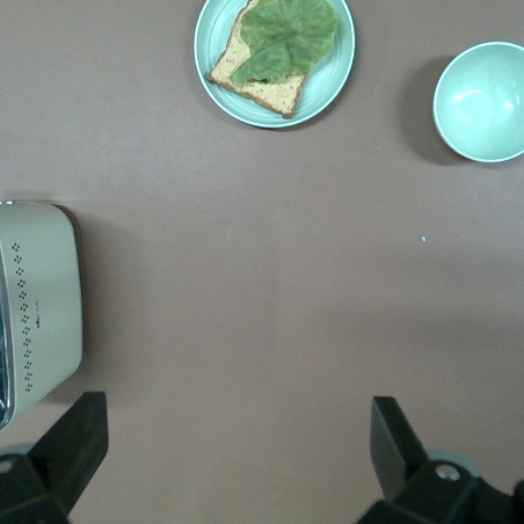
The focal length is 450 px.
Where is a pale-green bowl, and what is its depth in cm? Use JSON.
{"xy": [494, 97], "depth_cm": 54.8}
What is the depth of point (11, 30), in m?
0.59
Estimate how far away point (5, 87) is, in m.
0.60
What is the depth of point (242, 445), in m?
0.64
